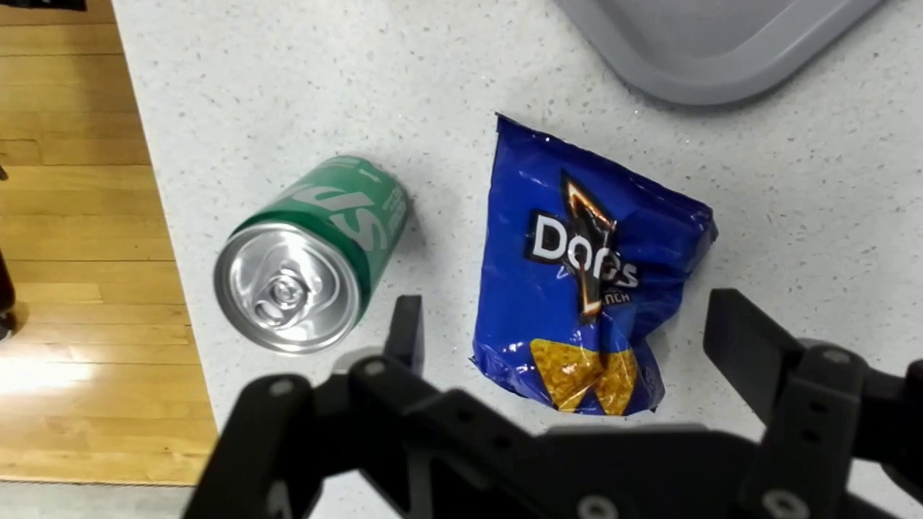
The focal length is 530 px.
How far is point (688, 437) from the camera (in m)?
0.09
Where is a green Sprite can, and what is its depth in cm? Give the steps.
Position in the image: (303, 260)
Opposite edges: (253, 215), (373, 290)
Span in the image = sqrt((373 - 253)^2 + (290 - 215)^2) = 142 px
Actual span: about 5.1 cm
Distance = focal length * actual span / span in the image = 530 * 5.1 / 142 = 19.0 cm
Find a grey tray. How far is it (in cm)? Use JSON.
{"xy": [703, 51], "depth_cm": 24.7}
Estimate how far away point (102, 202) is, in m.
1.24
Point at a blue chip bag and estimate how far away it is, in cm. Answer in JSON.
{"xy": [601, 238], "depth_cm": 22.7}
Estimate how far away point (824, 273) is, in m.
0.29
